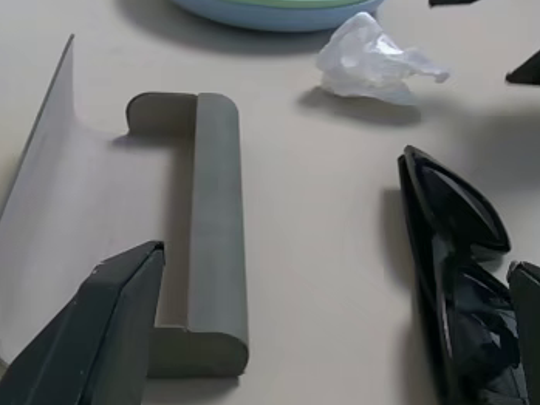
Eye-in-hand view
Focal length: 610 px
How far is point x=39, y=81 away from point x=418, y=272? [centimeters] Answer: 24.8 cm
I'm wondering how far point x=51, y=263 is from point x=158, y=331. [centimeters] Answer: 7.8 cm
Which would the camera see as farther away: point x=51, y=263 or point x=39, y=81? Answer: point x=39, y=81
Next: point x=534, y=223 or point x=158, y=331, which is closer to the camera? Answer: point x=158, y=331
the camera and point x=418, y=272 less than 40 cm apart? Write 1 for yes and 0 for no. Answer: 1
